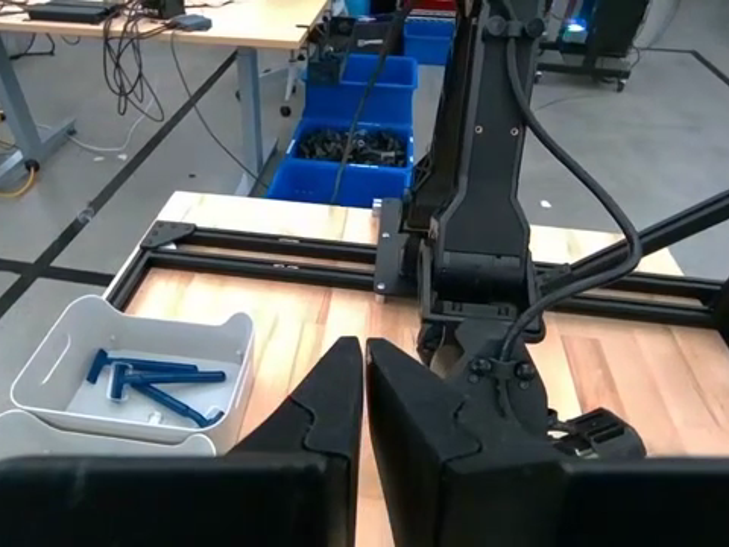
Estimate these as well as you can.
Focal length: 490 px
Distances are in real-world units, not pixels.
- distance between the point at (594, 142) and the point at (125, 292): 293.8 cm.
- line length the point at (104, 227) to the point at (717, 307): 208.8 cm.
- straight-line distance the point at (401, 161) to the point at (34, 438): 200.1 cm.
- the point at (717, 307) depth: 62.6 cm.
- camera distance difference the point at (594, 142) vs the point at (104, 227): 91.0 cm.
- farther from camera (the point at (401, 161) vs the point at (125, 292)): The point at (401, 161).
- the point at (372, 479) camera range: 44.8 cm.
